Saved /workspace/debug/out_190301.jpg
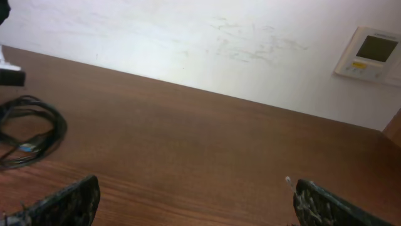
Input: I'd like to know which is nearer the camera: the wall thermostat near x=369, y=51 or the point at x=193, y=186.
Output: point at x=193, y=186
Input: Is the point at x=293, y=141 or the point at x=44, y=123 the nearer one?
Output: point at x=44, y=123
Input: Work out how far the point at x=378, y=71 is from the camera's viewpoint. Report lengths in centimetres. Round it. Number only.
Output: 55
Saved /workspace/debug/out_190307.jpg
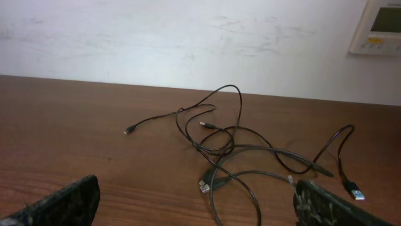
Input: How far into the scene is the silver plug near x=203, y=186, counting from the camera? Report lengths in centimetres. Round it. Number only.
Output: 31
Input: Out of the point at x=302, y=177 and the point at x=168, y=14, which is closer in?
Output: point at x=302, y=177
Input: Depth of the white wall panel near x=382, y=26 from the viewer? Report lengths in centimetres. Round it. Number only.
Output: 50
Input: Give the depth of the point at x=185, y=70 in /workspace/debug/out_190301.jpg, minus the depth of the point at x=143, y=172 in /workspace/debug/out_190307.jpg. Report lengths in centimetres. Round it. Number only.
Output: 28
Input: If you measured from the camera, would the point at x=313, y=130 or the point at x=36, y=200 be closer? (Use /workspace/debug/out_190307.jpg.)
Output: point at x=36, y=200
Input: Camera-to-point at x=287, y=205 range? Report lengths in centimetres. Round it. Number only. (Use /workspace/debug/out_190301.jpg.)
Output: 31
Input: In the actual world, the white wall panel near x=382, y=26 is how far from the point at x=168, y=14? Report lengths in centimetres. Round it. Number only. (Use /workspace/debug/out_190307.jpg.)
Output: 54
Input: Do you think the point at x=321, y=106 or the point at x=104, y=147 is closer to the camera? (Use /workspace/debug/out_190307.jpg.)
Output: point at x=104, y=147
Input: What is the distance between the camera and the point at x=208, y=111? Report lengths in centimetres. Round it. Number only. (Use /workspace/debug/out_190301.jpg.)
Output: 52
